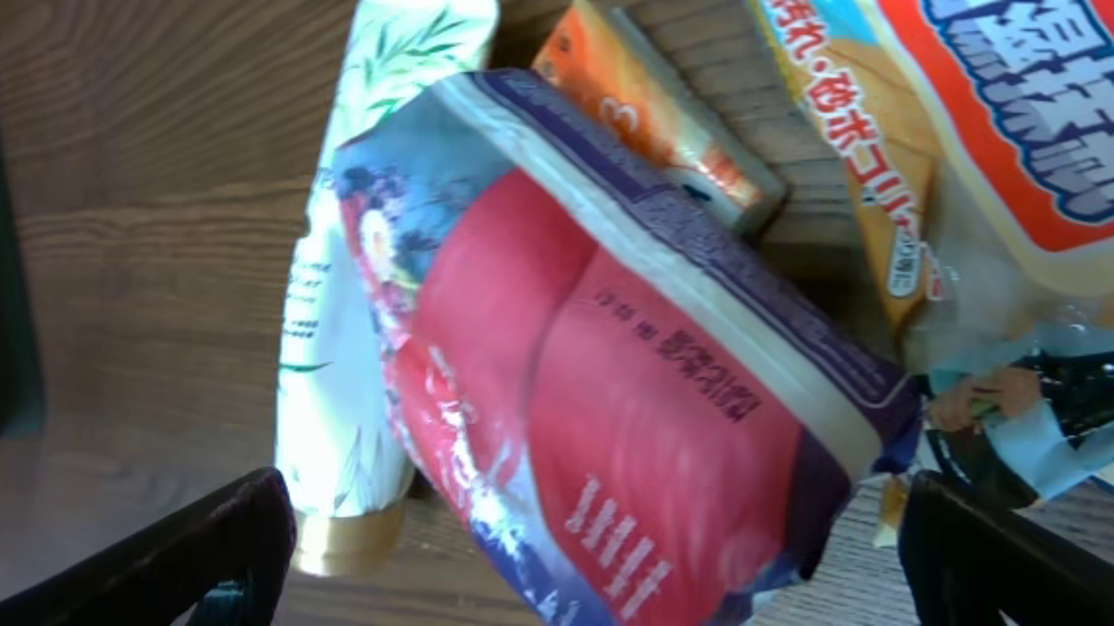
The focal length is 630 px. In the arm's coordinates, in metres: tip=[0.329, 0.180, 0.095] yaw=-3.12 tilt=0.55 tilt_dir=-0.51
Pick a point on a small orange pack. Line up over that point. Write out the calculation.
Small orange pack: pixel (658, 111)
Where the gripper would land: (617, 480)
Gap right in the image ~ -0.021 m (as if seen from straight overhead; perspective puts the point's pixel right of the landing spot)
Gap up in the image ~ 0.064 m
Image right, in the arm's axes = (cos(yaw), sin(yaw)) = (cos(-3.12), sin(-3.12)) = (-1.000, -0.022)
Image up, in the arm's axes = (-sin(yaw), cos(yaw)) = (0.022, -1.000)
Move = gap right * image right + gap up * image up = -0.021 * (-1.000, -0.022) + 0.064 * (0.022, -1.000) = (0.022, -0.064) m
Target = tip + move = (0.329, 0.180) + (0.022, -0.064) = (0.351, 0.116) m
Length of the move = sqrt(0.022**2 + (-0.064)**2) = 0.068 m
Lined up before the move (within 0.02 m)? 0.068 >= 0.02, so no
